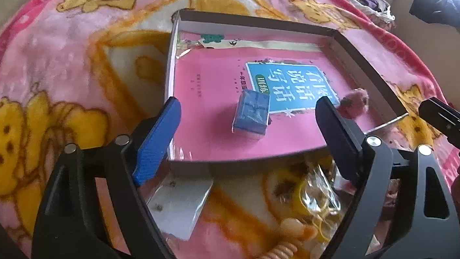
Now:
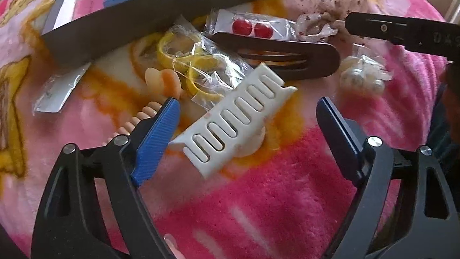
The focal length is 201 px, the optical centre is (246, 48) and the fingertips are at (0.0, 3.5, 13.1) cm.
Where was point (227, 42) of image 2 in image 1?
[348, 199]
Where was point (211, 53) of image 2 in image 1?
[337, 209]
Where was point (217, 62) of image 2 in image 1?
[339, 216]
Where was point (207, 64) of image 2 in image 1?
[333, 218]
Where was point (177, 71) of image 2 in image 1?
[314, 224]
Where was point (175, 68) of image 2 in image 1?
[313, 221]
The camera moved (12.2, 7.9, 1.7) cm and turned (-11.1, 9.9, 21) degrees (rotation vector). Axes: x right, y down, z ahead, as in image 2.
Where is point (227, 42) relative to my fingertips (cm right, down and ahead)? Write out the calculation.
In image 1: (348, 199)
Lens distortion: too large to triangulate
Estimated depth ≈ 15.1 cm
Right of the camera = (x - centre x) · depth / focal length = (227 - 246) · 15.1 / 201 = -1.4 cm
Down from the camera = (y - centre y) · depth / focal length = (42 - 48) · 15.1 / 201 = -0.5 cm
Offset = (right, down, depth) - fingertips = (-1.4, -0.5, 15.1) - (0.0, 3.5, 13.1) = (-1.4, -4.0, 2.0) cm
Between the fingers? no
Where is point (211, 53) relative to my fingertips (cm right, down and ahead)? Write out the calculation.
In image 1: (337, 209)
Lens distortion: too large to triangulate
Estimated depth ≈ 14.5 cm
Right of the camera = (x - centre x) · depth / focal length = (211 - 246) · 14.5 / 201 = -2.5 cm
Down from the camera = (y - centre y) · depth / focal length = (53 - 48) · 14.5 / 201 = 0.4 cm
Offset = (right, down, depth) - fingertips = (-2.5, 0.4, 14.5) - (0.0, 3.5, 13.1) = (-2.5, -3.1, 1.4) cm
Between the fingers? no
